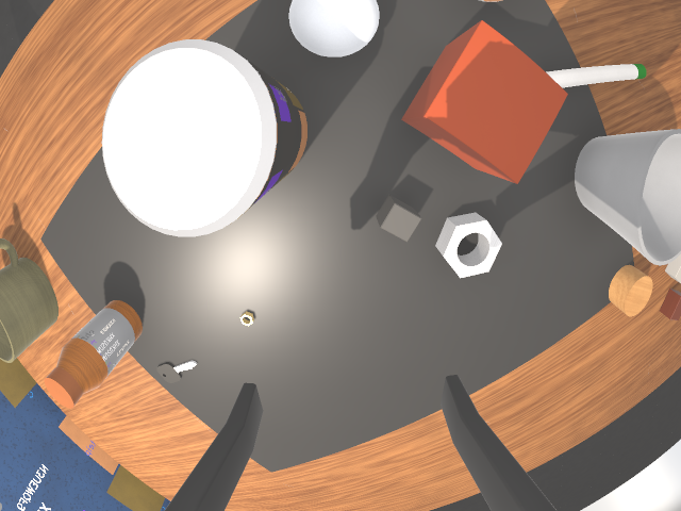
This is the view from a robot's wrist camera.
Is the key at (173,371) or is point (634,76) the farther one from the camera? The key at (173,371).
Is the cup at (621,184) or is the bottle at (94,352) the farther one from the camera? The bottle.
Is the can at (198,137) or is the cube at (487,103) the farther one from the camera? The cube.
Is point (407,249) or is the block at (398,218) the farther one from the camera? Point (407,249).
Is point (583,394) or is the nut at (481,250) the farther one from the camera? Point (583,394).
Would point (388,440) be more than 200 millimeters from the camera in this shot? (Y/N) Y.
